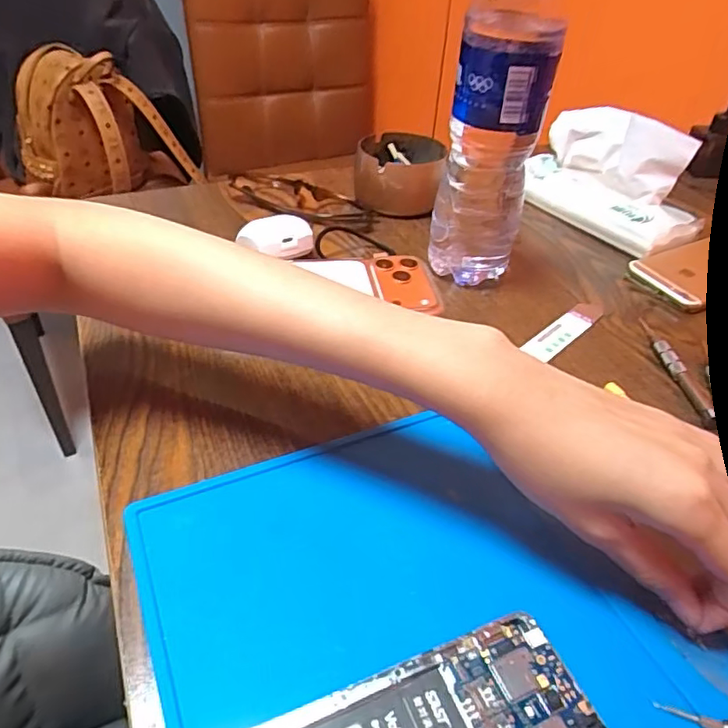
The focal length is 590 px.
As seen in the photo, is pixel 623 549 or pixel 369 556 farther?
pixel 369 556

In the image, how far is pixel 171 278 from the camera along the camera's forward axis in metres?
0.274

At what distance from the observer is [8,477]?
1.296 meters

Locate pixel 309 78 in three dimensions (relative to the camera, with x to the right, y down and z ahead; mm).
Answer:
(-124, -652, 1337)

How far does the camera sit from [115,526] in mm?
281

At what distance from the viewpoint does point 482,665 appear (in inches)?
9.13

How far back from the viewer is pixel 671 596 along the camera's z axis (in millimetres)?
243

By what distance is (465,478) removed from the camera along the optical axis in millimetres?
313

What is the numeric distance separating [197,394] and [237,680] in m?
0.173

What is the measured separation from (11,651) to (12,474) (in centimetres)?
99.3

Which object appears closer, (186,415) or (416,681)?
(416,681)

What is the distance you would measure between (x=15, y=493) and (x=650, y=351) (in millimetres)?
1323

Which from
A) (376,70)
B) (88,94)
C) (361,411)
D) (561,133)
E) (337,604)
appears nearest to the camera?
(337,604)

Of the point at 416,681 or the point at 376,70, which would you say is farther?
the point at 376,70

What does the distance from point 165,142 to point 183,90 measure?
266 millimetres

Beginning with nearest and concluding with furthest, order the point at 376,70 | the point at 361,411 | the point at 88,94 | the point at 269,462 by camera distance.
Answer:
the point at 269,462
the point at 361,411
the point at 88,94
the point at 376,70

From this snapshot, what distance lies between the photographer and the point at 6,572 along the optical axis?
0.461m

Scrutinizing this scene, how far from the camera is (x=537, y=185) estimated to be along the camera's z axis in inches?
22.60

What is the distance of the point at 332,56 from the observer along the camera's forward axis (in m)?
1.331

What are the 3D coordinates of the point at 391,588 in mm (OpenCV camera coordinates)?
(12, 101, 263)

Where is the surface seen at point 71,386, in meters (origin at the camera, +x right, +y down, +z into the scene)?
(-0.765, 0.060, 1.530)

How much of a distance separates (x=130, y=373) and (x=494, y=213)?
27.4 centimetres

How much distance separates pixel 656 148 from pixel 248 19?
1018mm
